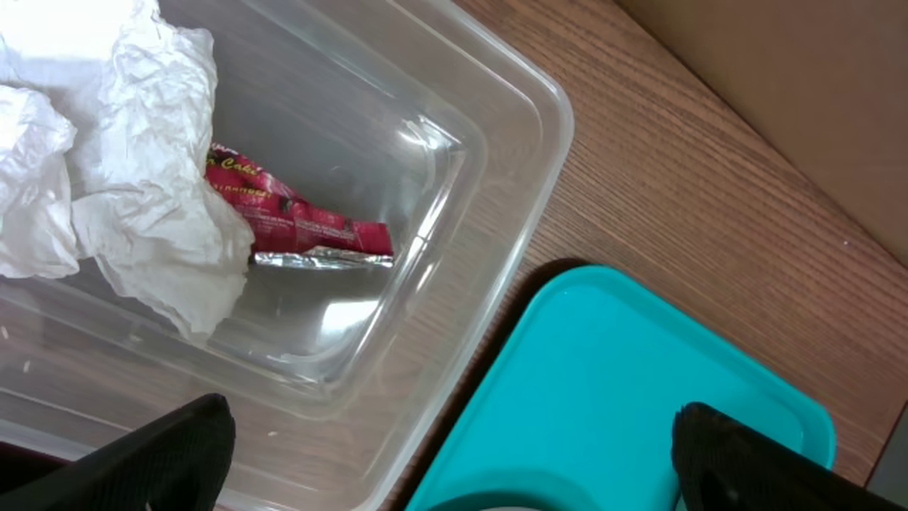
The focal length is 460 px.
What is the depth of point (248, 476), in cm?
25.9
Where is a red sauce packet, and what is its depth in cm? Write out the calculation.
Pixel: (307, 236)
Opposite edges: (272, 265), (304, 198)
Apparent size = √((304 − 272)² + (265 − 198)²) = 74 px
Real size ≈ 3.5 cm
Distance from the camera = focal length × real size ÷ apparent size = 460 × 3.5 ÷ 74 = 21.8 cm
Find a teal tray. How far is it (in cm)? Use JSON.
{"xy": [559, 440], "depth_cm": 31.0}
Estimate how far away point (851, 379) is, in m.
0.387
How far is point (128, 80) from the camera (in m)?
0.185
